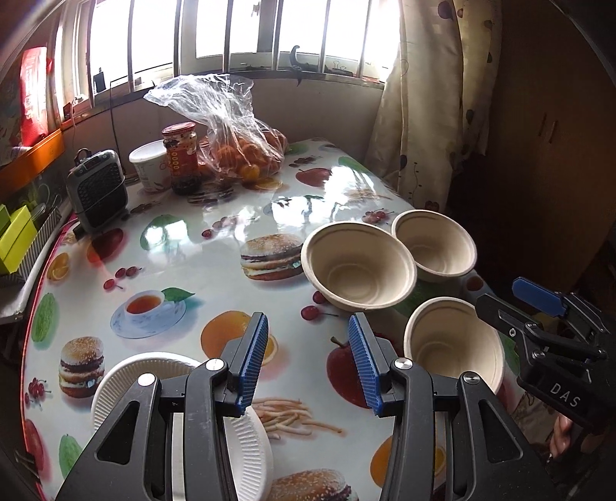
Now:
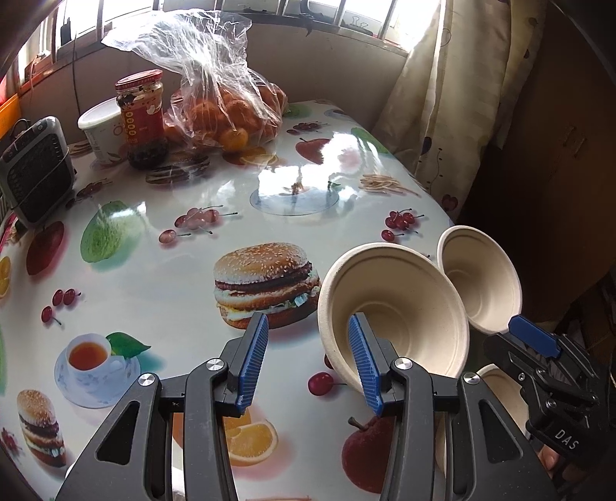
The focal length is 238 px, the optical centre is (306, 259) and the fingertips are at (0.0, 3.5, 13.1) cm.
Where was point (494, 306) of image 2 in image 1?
[456, 264]
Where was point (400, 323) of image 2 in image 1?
[369, 277]
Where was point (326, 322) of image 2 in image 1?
[310, 272]
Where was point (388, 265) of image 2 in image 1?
[353, 236]
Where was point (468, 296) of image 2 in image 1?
[433, 262]
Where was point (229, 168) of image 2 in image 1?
[248, 192]
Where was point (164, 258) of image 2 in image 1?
[205, 246]
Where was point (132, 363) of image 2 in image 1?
[180, 305]
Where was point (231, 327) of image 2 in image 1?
[250, 279]
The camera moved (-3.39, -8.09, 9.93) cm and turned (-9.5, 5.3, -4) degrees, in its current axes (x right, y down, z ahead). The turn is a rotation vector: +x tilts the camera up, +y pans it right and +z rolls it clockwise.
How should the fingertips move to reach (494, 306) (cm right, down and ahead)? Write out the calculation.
Match in image 1: (456, 264)
Lens distortion: too large to triangulate
Depth ~ 21.0 cm
Right of the camera ~ 22.2 cm
Down from the camera ~ 5.6 cm
From the fingertips = (right, down, depth) - fingertips = (22.2, 5.6, 21.0) - (0.0, 3.5, 13.1) = (22.2, 2.1, 7.9) cm
Would closing now pinch that exact spot? no
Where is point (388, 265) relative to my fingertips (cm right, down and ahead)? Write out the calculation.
Match in image 1: (353, 236)
Lens distortion: small
Corrected for the turn = (353, 236) rotated by (9.5, -5.3, 4) degrees = (334, 198)
Shift in y = 198 - 265 = -67 px
Pixels from centre = 198 - 259 = -61 px
Depth = (focal length * move down - pixels from centre * move ahead) / shift = (238 * (-8.09) - (-61) * 9.93) / (-67) = (-1925.42 - (-605.73)) / (-67) = -1319.69 / (-67) = 19.7 cm
Right of the camera ~ 7.1 cm
Down from the camera ~ 0.6 cm
From the fingertips = (right, down, depth) - fingertips = (7.1, 0.6, 19.7) - (0.0, 3.5, 13.1) = (7.1, -2.9, 6.6) cm
Would closing now pinch that exact spot? no
